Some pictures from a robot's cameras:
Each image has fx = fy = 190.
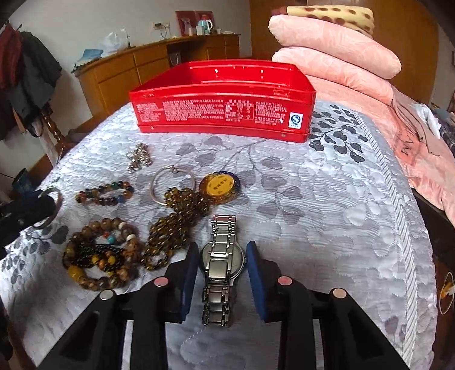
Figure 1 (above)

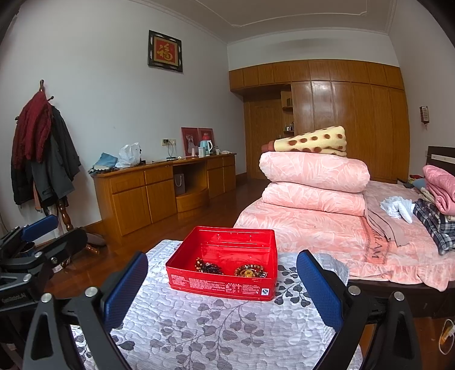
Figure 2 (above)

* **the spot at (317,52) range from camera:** 260.7 centimetres
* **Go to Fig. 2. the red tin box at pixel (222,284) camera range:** 34.6 centimetres
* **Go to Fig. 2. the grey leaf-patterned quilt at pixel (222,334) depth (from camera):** 25.6 centimetres
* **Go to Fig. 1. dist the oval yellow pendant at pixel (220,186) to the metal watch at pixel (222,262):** 6.9 centimetres
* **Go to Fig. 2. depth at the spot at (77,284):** 87.2 centimetres
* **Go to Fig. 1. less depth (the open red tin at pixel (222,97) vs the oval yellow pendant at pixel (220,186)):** the oval yellow pendant
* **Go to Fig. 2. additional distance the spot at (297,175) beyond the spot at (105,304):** 91.8 centimetres
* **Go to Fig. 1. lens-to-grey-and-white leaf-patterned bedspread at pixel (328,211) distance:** 14.6 centimetres
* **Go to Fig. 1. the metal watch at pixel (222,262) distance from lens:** 11.3 centimetres
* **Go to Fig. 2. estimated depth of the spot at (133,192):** 160.6 centimetres
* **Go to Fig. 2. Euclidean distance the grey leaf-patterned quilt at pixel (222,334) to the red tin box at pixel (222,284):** 11.0 centimetres
